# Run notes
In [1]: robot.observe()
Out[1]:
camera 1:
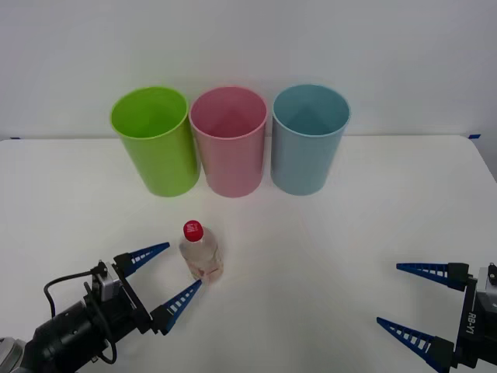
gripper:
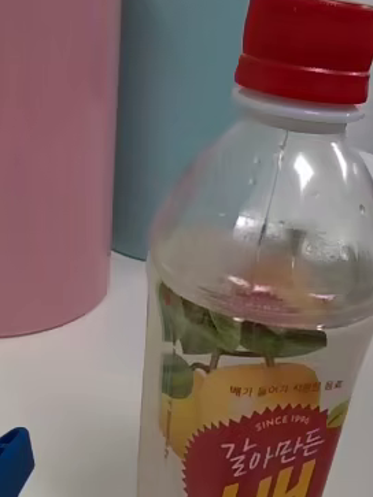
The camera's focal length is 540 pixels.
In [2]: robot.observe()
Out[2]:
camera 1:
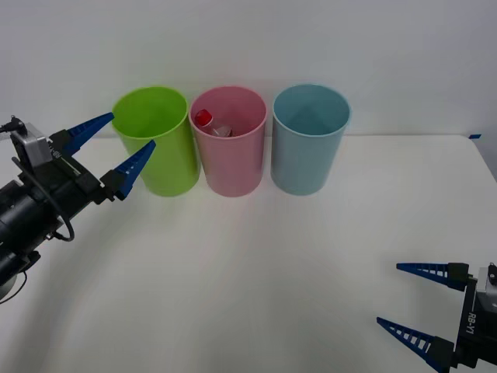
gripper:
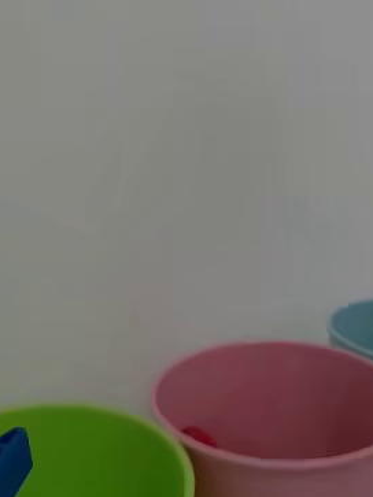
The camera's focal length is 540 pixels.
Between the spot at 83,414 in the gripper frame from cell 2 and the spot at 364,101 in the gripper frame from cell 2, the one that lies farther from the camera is the spot at 364,101 in the gripper frame from cell 2.
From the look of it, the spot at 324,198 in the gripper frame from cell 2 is 0.537 metres from the camera.
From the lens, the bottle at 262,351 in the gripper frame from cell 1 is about 0.123 metres away.
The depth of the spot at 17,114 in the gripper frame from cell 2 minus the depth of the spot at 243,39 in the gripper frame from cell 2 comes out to -0.090 metres.
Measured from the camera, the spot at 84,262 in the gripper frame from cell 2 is 0.413 metres away.
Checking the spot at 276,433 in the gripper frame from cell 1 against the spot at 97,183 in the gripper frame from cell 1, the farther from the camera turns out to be the spot at 97,183 in the gripper frame from cell 1.
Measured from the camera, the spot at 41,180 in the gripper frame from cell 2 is 0.388 metres away.
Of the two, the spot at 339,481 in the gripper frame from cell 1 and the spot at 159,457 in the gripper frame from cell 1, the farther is the spot at 339,481 in the gripper frame from cell 1.
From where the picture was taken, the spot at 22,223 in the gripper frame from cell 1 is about 0.321 metres away.
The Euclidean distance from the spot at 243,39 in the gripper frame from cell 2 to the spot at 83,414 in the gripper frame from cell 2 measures 0.330 metres.
